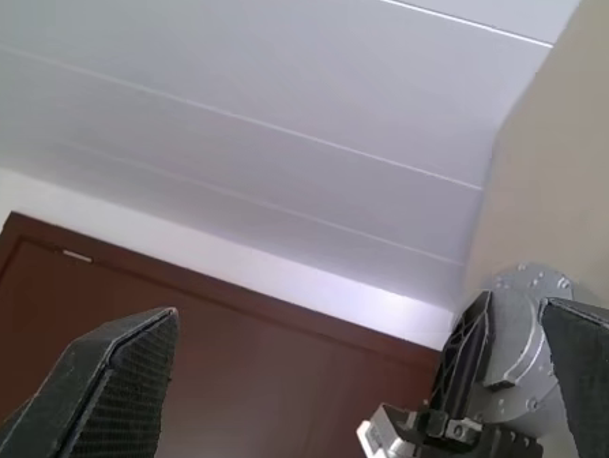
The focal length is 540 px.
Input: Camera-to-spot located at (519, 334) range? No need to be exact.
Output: 251 millimetres
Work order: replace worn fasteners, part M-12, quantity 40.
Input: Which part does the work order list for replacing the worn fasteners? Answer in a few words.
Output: M-12
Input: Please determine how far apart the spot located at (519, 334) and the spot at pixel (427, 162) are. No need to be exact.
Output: 739 millimetres
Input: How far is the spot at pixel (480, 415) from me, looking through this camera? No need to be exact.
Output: 257 millimetres
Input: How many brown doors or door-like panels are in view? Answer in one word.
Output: One
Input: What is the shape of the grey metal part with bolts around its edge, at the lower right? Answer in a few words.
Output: Round, like a disc
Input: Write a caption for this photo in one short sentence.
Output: A tilted view from a gripper looks up at a pale panelled ceiling and the top of a brown door.
